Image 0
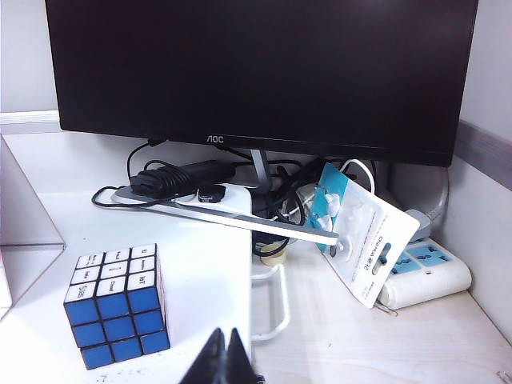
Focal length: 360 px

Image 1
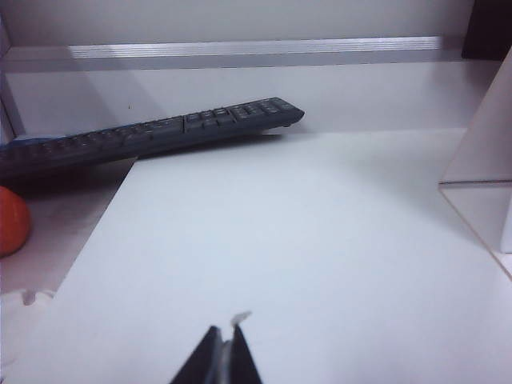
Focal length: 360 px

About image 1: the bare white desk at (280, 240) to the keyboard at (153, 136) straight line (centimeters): 22.3
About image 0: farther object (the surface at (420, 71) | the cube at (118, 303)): surface at (420, 71)
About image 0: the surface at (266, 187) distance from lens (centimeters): 53.3
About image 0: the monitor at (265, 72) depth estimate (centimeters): 41.8
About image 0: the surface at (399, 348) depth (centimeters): 32.3
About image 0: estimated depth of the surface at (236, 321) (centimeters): 28.8
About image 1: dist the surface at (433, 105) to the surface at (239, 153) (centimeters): 33.1
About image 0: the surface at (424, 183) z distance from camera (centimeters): 48.7
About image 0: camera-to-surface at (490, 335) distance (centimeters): 33.4
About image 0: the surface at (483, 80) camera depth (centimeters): 36.7
